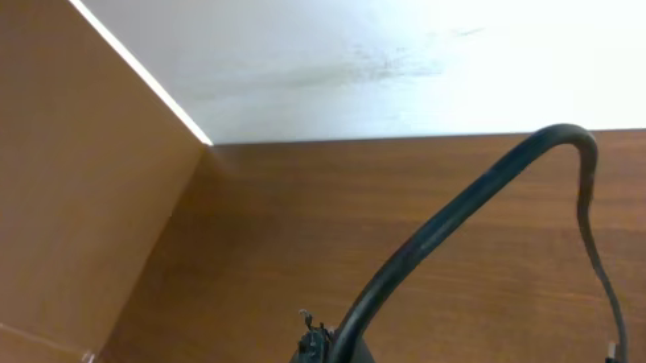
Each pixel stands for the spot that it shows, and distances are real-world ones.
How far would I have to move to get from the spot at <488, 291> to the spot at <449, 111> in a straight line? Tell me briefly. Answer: Somewhere around 257 mm.
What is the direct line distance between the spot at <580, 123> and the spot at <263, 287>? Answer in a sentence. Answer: They're about 479 mm apart.
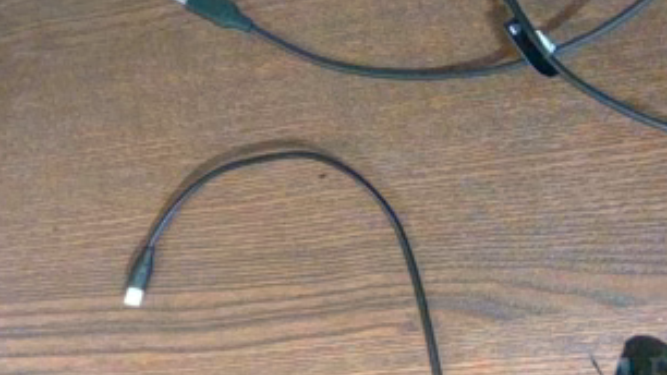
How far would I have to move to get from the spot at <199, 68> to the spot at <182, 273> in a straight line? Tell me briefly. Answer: Somewhere around 106 mm.
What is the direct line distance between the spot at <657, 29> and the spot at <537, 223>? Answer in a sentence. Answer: They're about 110 mm apart.
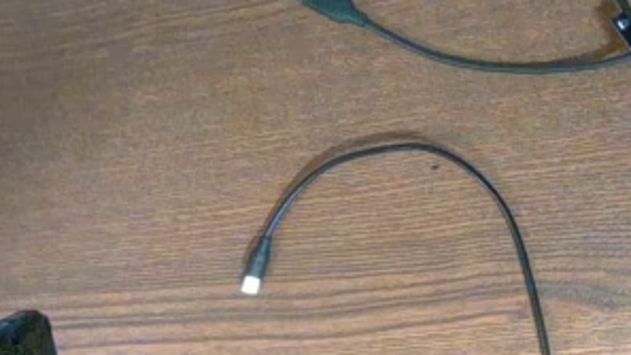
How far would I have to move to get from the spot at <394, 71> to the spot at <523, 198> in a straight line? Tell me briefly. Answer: Somewhere around 94 mm.
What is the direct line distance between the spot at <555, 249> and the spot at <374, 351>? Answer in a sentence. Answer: They're about 101 mm apart.
